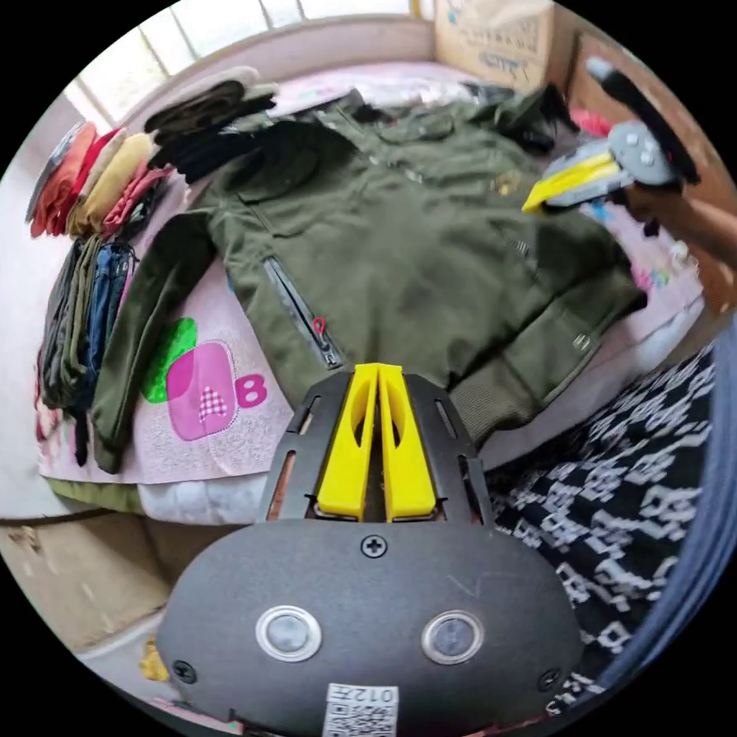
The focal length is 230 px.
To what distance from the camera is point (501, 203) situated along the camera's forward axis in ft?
0.860

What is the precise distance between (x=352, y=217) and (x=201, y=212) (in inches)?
10.75

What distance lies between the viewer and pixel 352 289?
0.277m

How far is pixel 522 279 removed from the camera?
229mm

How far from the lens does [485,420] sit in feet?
0.617

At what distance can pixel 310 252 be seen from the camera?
0.307 metres

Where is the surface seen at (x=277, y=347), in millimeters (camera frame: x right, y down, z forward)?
(-109, -25, 265)

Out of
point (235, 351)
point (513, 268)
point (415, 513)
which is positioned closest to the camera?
point (415, 513)

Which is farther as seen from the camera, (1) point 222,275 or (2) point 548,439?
(1) point 222,275

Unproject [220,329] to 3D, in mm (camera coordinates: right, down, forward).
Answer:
(-235, -62, 322)

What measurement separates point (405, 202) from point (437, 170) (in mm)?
141

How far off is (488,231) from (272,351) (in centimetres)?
30.8

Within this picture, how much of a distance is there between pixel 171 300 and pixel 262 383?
25.3cm

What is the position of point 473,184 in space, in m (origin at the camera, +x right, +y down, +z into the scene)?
(0.170, -0.298, 0.282)

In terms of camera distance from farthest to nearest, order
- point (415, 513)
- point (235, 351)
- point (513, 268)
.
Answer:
point (235, 351) > point (513, 268) > point (415, 513)

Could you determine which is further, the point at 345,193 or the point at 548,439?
the point at 345,193

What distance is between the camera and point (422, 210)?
10.35 inches

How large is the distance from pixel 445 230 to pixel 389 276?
0.092 metres

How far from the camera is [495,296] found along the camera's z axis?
8.84 inches

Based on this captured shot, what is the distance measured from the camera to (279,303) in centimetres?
28.1

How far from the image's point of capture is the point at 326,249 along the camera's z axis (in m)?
0.307

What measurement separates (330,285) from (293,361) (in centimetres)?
11.2

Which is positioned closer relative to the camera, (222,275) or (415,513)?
(415,513)
